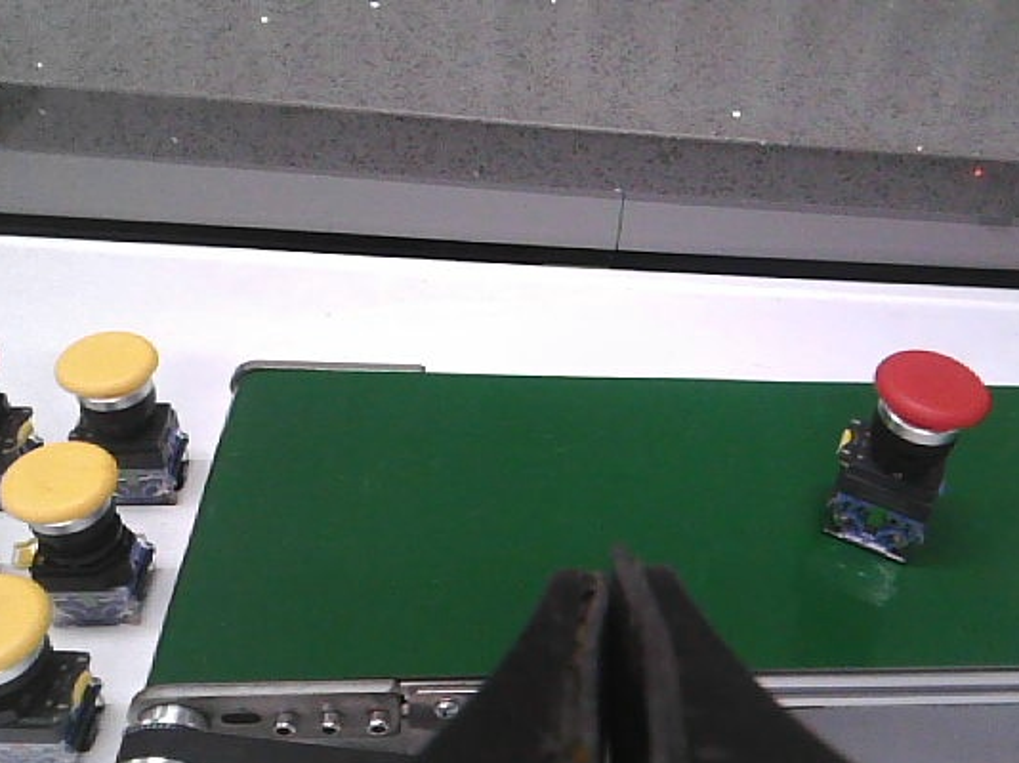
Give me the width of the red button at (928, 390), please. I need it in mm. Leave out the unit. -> 38
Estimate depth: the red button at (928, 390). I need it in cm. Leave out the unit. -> 32.4
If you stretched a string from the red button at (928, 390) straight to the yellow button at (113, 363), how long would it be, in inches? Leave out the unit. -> 12.5
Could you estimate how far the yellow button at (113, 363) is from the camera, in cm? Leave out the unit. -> 38.3
